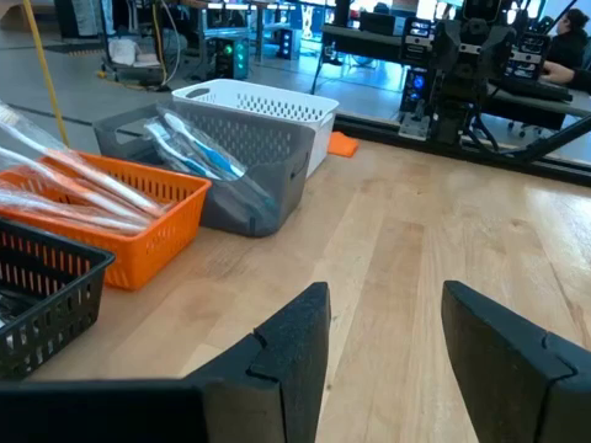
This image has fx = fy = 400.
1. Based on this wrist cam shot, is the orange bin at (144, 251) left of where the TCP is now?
Yes.
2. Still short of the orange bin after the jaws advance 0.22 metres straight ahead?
No.
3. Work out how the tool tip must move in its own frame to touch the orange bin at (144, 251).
0.159 metres to the left, 0.062 metres down, 0.170 metres forward.
